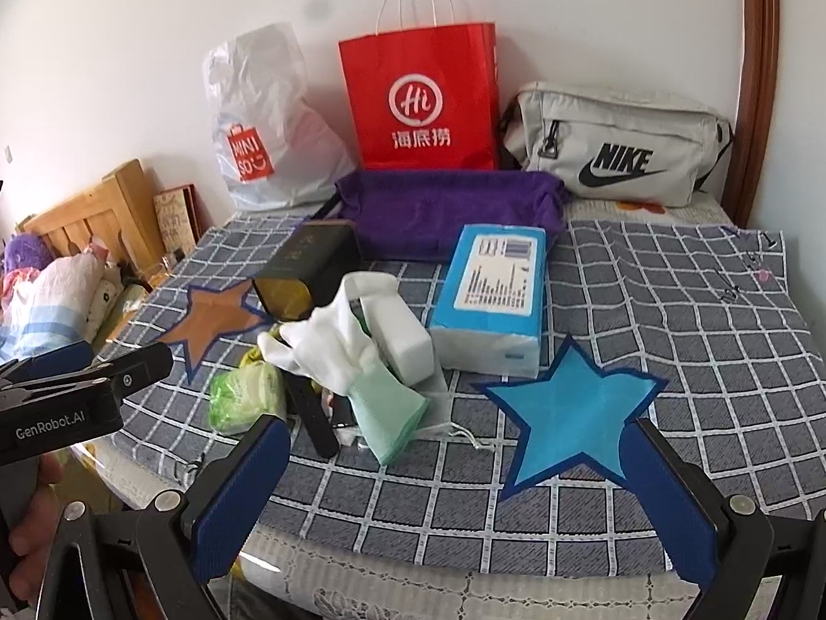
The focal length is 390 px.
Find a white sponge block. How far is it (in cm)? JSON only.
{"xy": [400, 335], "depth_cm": 29.5}
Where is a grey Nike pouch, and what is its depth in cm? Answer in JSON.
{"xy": [609, 145], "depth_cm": 51.1}
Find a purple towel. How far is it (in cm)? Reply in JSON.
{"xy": [407, 215], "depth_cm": 56.0}
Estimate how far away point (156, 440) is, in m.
0.286
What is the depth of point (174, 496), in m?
0.061
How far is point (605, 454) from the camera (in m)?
0.260
